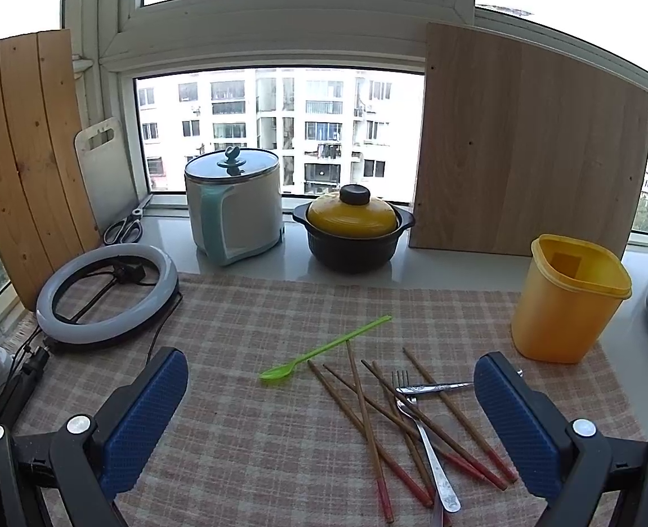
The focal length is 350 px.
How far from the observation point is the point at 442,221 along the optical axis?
60.6 cm

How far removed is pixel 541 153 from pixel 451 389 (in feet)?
1.508

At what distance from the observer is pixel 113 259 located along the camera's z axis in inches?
20.80

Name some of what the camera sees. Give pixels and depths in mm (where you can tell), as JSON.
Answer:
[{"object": "fork", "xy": [424, 441], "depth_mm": 304}, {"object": "white cooker", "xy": [236, 205], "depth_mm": 513}, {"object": "green spoon", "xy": [320, 348], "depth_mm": 394}, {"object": "checked cloth", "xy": [236, 461], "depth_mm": 292}, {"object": "yellow-lidded pot", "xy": [353, 230], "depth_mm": 516}, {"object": "ring light", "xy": [106, 295]}]

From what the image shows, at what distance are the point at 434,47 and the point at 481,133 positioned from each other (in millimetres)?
169

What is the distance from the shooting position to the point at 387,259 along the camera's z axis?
568mm

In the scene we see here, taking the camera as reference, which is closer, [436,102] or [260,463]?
[260,463]

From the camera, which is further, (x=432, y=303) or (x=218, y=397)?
(x=432, y=303)

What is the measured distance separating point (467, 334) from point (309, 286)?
244 mm

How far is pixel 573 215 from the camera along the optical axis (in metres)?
0.570

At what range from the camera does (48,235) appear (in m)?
0.456

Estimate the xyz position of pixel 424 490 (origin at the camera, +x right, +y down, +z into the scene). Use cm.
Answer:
(9.4, 21.6, 26.8)

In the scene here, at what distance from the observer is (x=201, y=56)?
0.530 meters

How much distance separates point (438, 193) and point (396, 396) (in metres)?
0.374

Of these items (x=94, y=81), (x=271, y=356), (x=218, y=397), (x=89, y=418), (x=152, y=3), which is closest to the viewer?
(x=89, y=418)

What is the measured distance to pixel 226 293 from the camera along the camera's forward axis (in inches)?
19.89

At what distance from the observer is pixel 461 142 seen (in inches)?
21.15

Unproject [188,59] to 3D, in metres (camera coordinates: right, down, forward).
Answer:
(-0.261, -0.388, 0.544)
